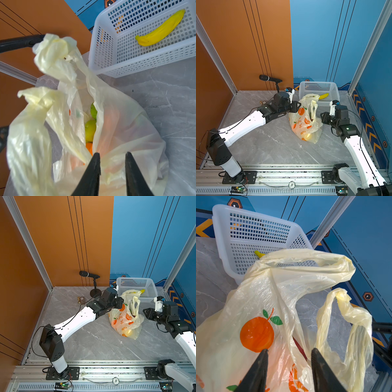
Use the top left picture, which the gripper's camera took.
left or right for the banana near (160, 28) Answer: Right, as far as I can tell.
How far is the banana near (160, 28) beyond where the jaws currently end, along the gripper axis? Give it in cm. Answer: About 31.3 cm along the axis.
